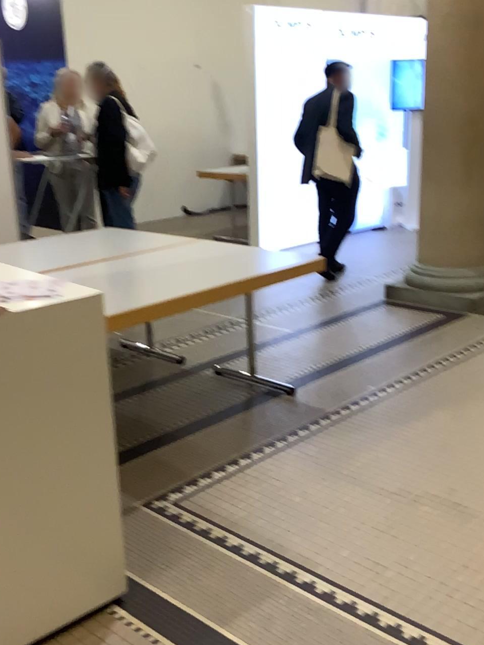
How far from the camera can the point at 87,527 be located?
235 centimetres

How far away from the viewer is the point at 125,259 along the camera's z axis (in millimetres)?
3711

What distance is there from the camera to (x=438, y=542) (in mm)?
2740

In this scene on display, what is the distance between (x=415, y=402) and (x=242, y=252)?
1.14 m

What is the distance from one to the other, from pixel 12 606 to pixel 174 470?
123 centimetres

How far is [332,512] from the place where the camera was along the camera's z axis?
297 cm

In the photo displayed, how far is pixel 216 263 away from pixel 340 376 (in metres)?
1.10

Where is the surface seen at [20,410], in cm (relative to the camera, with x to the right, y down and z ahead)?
(-59, 23, 212)

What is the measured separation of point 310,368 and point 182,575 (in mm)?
2050

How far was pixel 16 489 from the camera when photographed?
7.09 ft

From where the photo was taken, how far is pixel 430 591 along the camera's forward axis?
248cm

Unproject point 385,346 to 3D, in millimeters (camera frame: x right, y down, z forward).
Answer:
(868, 145, 4834)

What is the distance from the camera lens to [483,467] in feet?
10.8

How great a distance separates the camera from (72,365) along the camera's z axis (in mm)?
2214

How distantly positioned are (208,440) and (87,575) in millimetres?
1322

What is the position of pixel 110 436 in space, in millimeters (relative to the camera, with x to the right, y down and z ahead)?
(-389, 338, 2365)

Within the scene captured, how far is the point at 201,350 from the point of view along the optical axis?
486 cm
